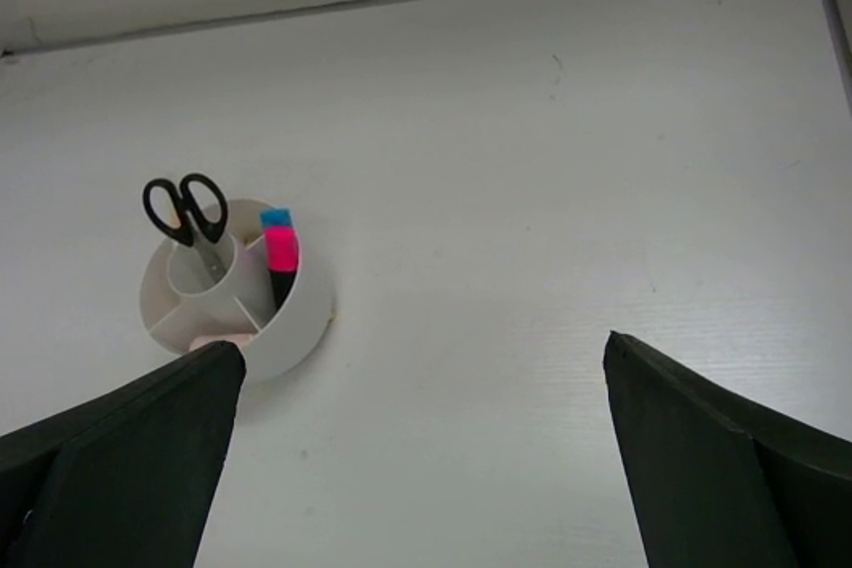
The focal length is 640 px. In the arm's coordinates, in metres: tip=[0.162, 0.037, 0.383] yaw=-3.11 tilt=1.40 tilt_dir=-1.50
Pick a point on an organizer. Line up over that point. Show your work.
Organizer: at (179, 312)
Where the gripper would land: (560, 542)
Gap right in the image ≈ -0.281 m
Gap up in the image ≈ 0.172 m
Image right, in the arm's axes = (cos(yaw), sin(yaw)) = (cos(-3.11), sin(-3.11)) = (-1.000, -0.032)
Image up, in the arm's axes = (-sin(yaw), cos(yaw)) = (0.032, -1.000)
Move = gap right × image right + gap up × image up = -0.281 × (-1.000, -0.032) + 0.172 × (0.032, -1.000) = (0.287, -0.163) m
Target = tip + move = (0.162, 0.037) + (0.287, -0.163) = (0.449, -0.126) m
Length of the move = √(0.287² + (-0.163)²) = 0.330 m
Lined up before the move (within 0.02 m)? 0.330 ≥ 0.02, so no
